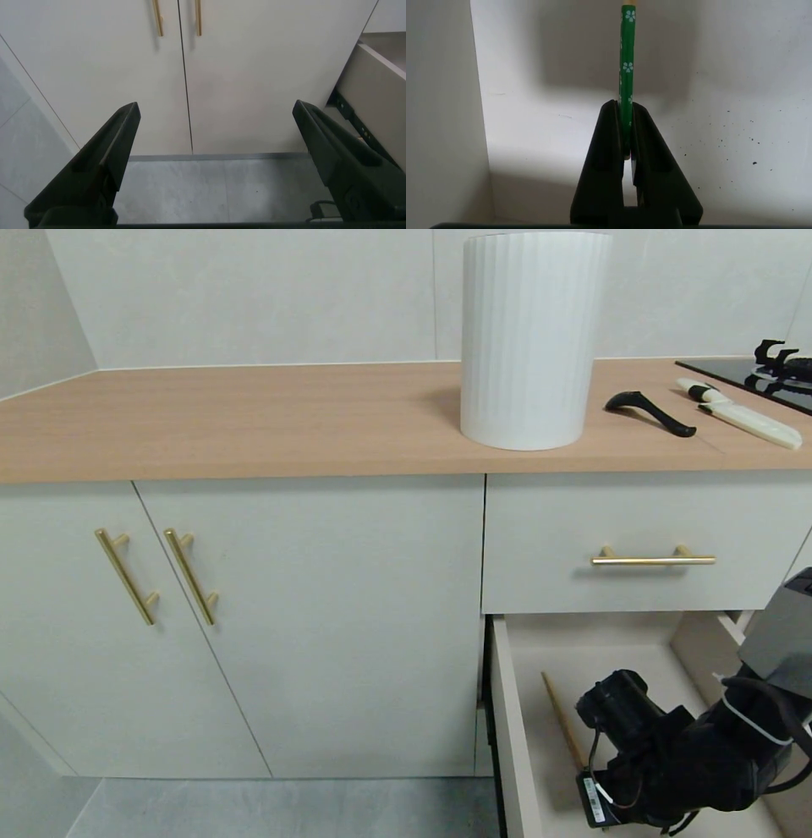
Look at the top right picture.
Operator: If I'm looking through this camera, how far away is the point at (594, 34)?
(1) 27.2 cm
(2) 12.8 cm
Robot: 2
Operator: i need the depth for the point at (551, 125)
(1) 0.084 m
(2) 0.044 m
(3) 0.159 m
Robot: 3
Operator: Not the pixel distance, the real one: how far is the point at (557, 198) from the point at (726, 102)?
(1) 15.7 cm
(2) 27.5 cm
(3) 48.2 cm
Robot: 1
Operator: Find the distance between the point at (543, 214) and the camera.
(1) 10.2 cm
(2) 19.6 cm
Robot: 2
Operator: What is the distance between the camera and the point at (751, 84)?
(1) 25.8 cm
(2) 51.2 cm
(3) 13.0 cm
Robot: 3
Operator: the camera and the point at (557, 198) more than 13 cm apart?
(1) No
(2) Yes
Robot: 2
